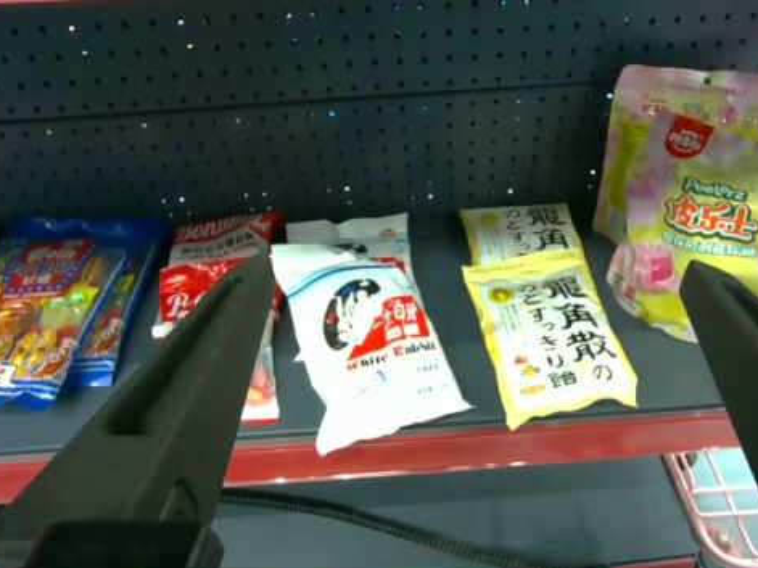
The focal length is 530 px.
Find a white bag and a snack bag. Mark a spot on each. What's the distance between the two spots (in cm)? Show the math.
White bag: pixel (383, 380), depth ≈ 43.5 cm
Snack bag: pixel (737, 206), depth ≈ 42.3 cm
Gap across the image ≈ 31.8 cm
Depth gap = 43.5 − 42.3 = 1.2 cm
Total distance = √(gap across the image² + depth gap²) = √(31.8² + 1.2²) = 31.8 cm
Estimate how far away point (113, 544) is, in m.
0.061
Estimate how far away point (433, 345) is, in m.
0.465
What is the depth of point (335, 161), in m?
0.566
